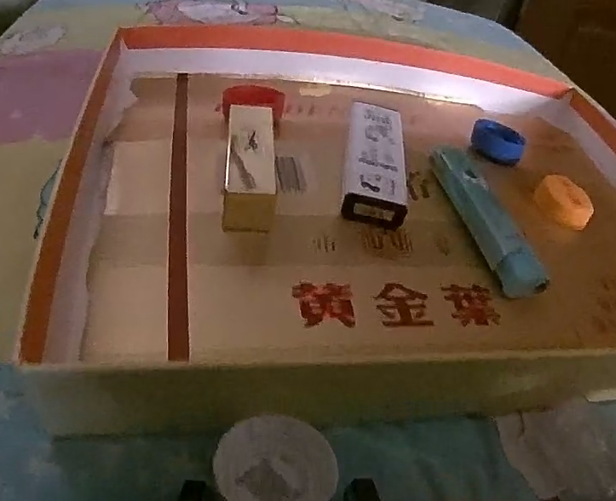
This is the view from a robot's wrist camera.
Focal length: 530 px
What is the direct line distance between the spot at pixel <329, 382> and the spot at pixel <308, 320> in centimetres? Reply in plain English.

Measured point to point, the spot at pixel <329, 382> and the spot at pixel <308, 320> are 4.4 cm apart.

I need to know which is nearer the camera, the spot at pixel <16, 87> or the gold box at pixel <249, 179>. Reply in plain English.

Of the gold box at pixel <249, 179> and the spot at pixel <16, 87>, the one nearer the lens is the gold box at pixel <249, 179>.

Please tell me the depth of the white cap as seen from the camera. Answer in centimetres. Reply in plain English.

The white cap sits 11.5 cm from the camera.

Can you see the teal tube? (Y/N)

Y

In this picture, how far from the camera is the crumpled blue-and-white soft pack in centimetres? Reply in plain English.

I can't tell, because I don't see any crumpled blue-and-white soft pack.

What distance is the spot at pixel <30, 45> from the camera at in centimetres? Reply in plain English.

The picture puts the spot at pixel <30, 45> at a depth of 32.2 cm.

